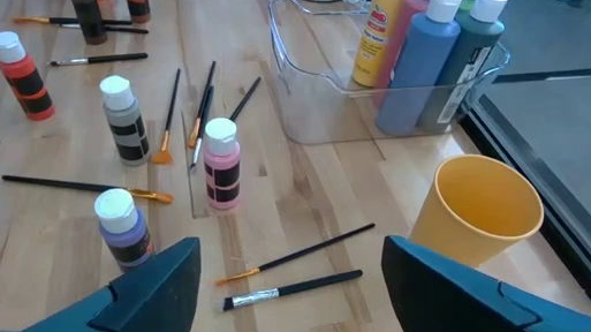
Does nudging the purple bottle @ (122, 225) toward the right edge of the picture mean closing in on the cup @ (480, 213) sideways?
A. yes
B. no
Answer: A
From the camera's perspective, if the gripper moves sideways to knock the pink bottle @ (222, 158) aside, is the gripper side closest to the pink bottle @ (222, 158) its left or right?
A. right
B. left
Answer: B
If the frame stays fixed, which way must the picture move to put the brush @ (164, 159) in the centre, left or right?
A. left
B. right
Answer: B
In the camera view, does sliding the brush @ (164, 159) away from the cup @ (480, 213) mean moving it right or left?
A. right
B. left
Answer: B
